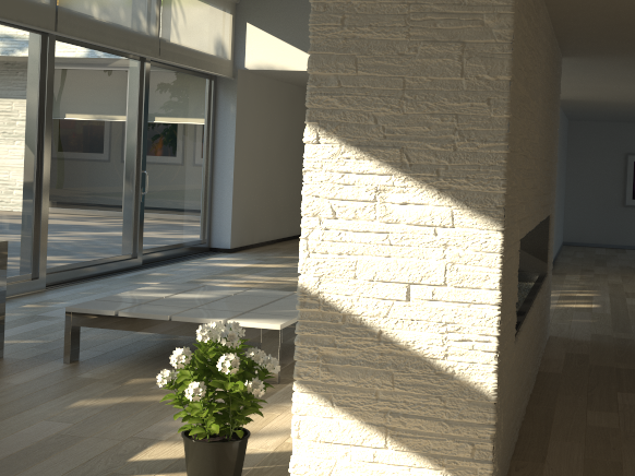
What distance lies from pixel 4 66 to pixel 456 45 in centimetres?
512

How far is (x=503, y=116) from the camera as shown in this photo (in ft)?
10.2

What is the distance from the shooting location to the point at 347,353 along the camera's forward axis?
3.30 meters

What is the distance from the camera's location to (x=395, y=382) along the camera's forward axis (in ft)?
10.7

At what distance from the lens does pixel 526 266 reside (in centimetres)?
628

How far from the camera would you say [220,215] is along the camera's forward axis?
460 inches

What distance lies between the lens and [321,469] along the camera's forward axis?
3352 mm

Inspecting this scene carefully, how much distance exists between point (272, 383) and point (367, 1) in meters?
2.44

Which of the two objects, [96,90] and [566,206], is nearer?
[96,90]

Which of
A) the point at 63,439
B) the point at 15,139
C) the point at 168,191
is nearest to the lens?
the point at 63,439

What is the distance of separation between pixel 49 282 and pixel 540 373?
14.7 ft

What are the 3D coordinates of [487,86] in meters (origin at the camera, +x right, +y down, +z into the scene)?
(0.55, -0.49, 3.11)

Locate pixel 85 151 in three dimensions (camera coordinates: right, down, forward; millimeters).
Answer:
(-2060, -778, 8743)

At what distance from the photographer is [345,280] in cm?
329

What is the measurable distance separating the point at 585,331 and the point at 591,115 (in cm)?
686

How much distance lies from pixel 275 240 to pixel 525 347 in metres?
9.03

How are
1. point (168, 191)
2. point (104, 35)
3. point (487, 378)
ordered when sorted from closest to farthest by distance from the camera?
point (487, 378) < point (104, 35) < point (168, 191)

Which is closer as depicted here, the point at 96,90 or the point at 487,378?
the point at 487,378

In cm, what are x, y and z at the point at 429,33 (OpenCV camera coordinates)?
(37, -68, 315)

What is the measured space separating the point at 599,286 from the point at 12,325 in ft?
19.2

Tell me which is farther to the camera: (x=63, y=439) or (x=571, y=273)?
(x=571, y=273)

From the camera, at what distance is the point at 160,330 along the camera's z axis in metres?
5.21

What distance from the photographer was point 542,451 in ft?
13.1
